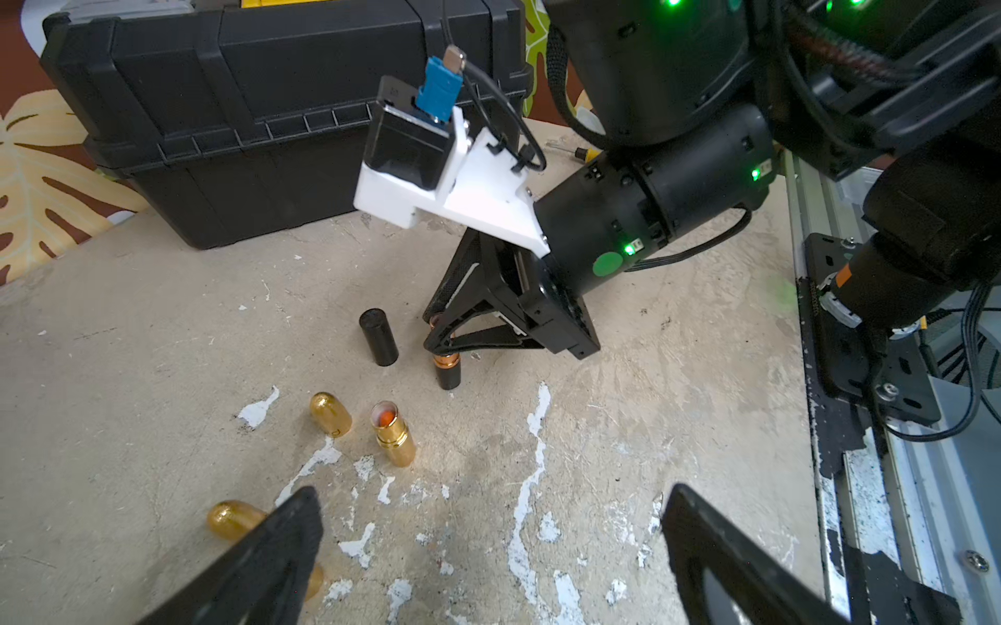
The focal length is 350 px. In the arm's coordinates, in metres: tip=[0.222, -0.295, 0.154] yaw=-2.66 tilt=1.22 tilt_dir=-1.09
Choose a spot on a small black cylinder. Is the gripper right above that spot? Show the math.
Small black cylinder: pixel (373, 322)
Where the gripper would land: (499, 584)
Offset right in the picture ≈ -0.093 m
Offset up in the picture ≈ 0.142 m
Picture right, in the arm's axes = (cos(yaw), sin(yaw)) = (cos(-2.66), sin(-2.66)) = (-0.886, -0.463)
Picture up, in the arm's axes = (-sin(yaw), cos(yaw)) = (0.463, -0.886)
Move = offset right × picture right + offset up × picture up = -0.093 × (-0.886, -0.463) + 0.142 × (0.463, -0.886) = (0.148, -0.083) m
Goal = tip + move = (0.222, -0.295) + (0.148, -0.083) = (0.370, -0.378) m
Distance to move = √(0.148² + (-0.083)²) = 0.170 m
Lined up (within 0.02 m)? 0.170 ≥ 0.02, so no
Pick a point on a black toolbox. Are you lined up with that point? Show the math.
Black toolbox: pixel (220, 102)
Where the gripper would land: (499, 584)
Offset right in the picture ≈ -0.231 m
Offset up in the picture ≈ 0.289 m
Picture right, in the arm's axes = (cos(yaw), sin(yaw)) = (cos(-2.66), sin(-2.66)) = (-0.886, -0.463)
Picture up, in the arm's axes = (-sin(yaw), cos(yaw)) = (0.463, -0.886)
Move = offset right × picture right + offset up × picture up = -0.231 × (-0.886, -0.463) + 0.289 × (0.463, -0.886) = (0.338, -0.149) m
Goal = tip + move = (0.222, -0.295) + (0.338, -0.149) = (0.560, -0.444) m
Distance to move = √(0.338² + (-0.149)²) = 0.369 m
Lined up (within 0.02 m)? 0.369 ≥ 0.02, so no
